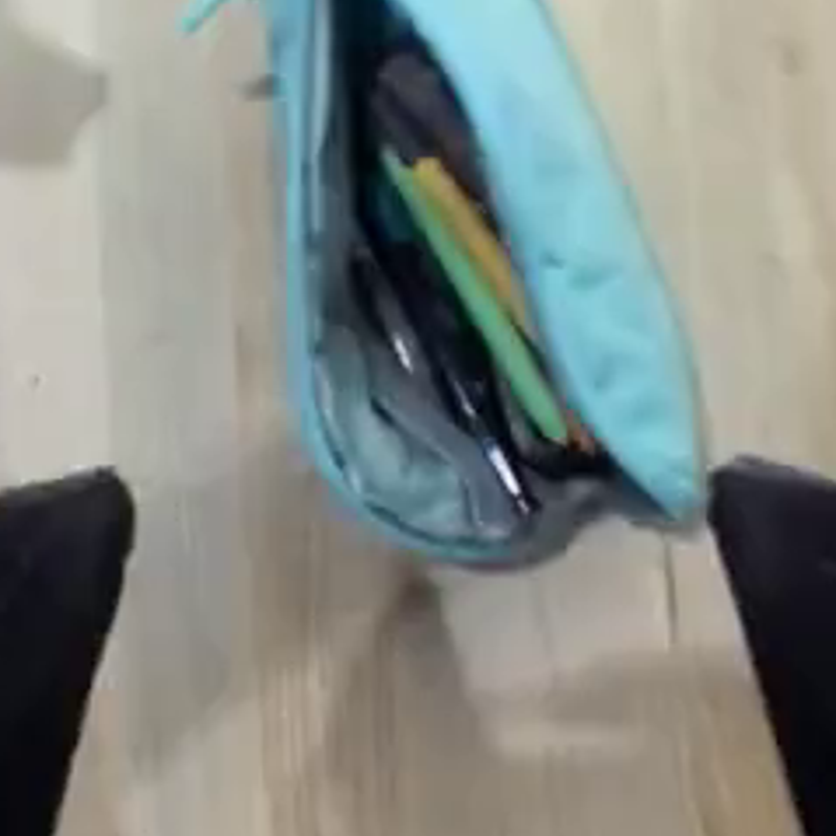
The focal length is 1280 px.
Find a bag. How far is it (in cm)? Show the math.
Position in the image: (575, 288)
Opposite edges: (286, 226), (603, 140)
Size in pixels = sqrt((603 - 286)**2 + (226 - 140)**2) = 328 px
Real size ~ 9.1 cm
Depth = focal length * real size / size in pixels = 1280 * 9.1 / 328 = 35.5 cm
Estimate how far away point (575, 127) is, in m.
0.35
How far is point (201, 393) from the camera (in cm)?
43.2
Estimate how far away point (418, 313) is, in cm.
39.1
